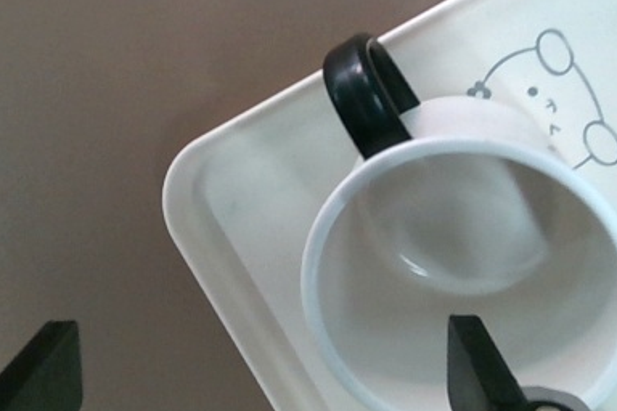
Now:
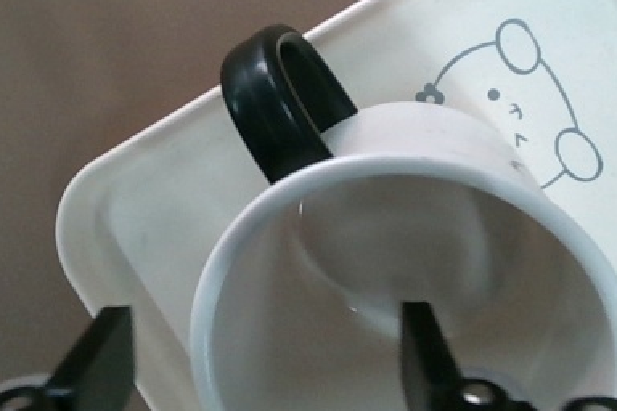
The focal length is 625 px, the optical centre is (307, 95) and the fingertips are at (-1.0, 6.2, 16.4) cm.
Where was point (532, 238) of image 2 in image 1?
[562, 210]
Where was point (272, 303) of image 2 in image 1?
[349, 256]
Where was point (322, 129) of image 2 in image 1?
[400, 116]
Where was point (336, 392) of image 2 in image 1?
[402, 329]
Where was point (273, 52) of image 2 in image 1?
[365, 55]
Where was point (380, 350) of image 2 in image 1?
[434, 299]
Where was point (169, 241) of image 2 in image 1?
[254, 207]
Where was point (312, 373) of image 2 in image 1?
[382, 313]
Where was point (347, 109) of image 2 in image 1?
[412, 101]
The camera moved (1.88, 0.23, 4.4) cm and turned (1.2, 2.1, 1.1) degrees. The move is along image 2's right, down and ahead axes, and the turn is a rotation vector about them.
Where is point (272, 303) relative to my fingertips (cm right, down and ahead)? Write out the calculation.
Same point in image 1: (349, 256)
Lens distortion: small
Without the rotation = (349, 256) rotated by (-1.2, -2.1, -1.1) degrees = (329, 269)
Parallax in x = 329 - 272 = 57 px
Pixels from centre = 329 - 307 = 22 px
Depth = (focal length * move right - pixels from centre * move ahead) / parallax = (625 * 1.88 - 22 * 4.4) / 57 = (1175 - 96.8) / 57 = 1078.2 / 57 = 18.9 cm
Right of the camera = (x - centre x) * depth / focal length = (272 - 307) * 18.9 / 625 = -1.1 cm
Down from the camera = (y - centre y) * depth / focal length = (303 - 95) * 18.9 / 625 = 6.3 cm
From the fingertips = (right, down, depth) - fingertips = (-1.1, 6.3, 18.9) - (-1.0, 6.2, 16.4) = (-0.1, 0.1, 2.5) cm
Would the fingertips close on that exact spot? no
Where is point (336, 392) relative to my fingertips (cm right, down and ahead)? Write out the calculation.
Same point in image 1: (402, 329)
Lens distortion: small
Without the rotation = (402, 329) rotated by (-1.2, -2.1, -1.1) degrees = (384, 341)
Parallax in y = 341 - 392 = -51 px
Pixels from centre = 341 - 95 = 246 px
Depth = (focal length * move down - pixels from centre * move ahead) / parallax = (625 * 0.23 - 246 * 4.4) / (-51) = (143.75 - 1082.4) / (-51) = -938.65 / (-51) = 18.4 cm
Right of the camera = (x - centre x) * depth / focal length = (336 - 307) * 18.4 / 625 = 0.9 cm
Down from the camera = (y - centre y) * depth / focal length = (392 - 95) * 18.4 / 625 = 8.7 cm
From the fingertips = (right, down, depth) - fingertips = (0.9, 8.7, 18.4) - (-1.0, 6.2, 16.4) = (1.9, 2.5, 2.0) cm
Would the fingertips close on that exact spot? no
